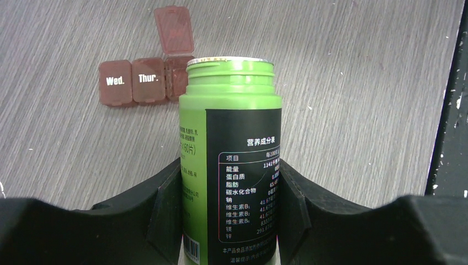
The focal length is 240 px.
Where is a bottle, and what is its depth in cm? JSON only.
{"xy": [229, 103], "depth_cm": 9.2}
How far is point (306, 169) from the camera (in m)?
0.22
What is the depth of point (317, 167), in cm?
22.4
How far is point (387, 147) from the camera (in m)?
0.23
